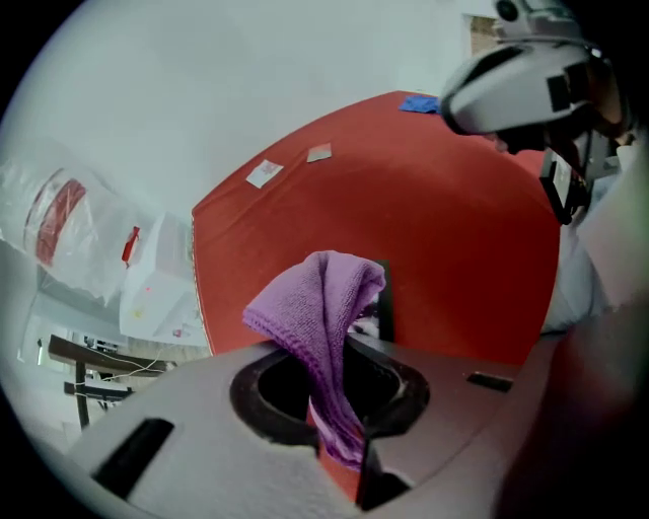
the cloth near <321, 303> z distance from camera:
98 millimetres
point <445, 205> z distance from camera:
185 millimetres
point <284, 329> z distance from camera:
74 millimetres
